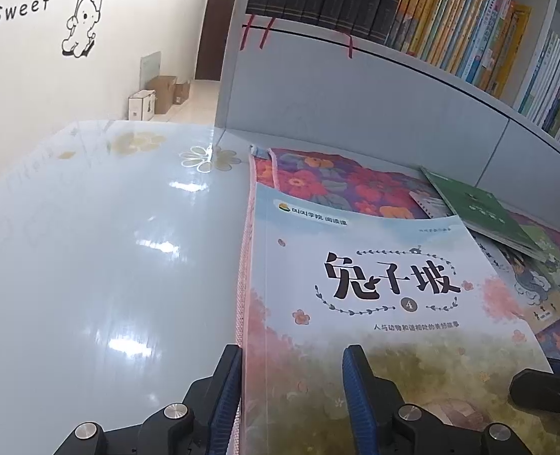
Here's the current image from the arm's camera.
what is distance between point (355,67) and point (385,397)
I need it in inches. 17.9 in
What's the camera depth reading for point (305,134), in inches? 19.0 in
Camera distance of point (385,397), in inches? 3.0 in
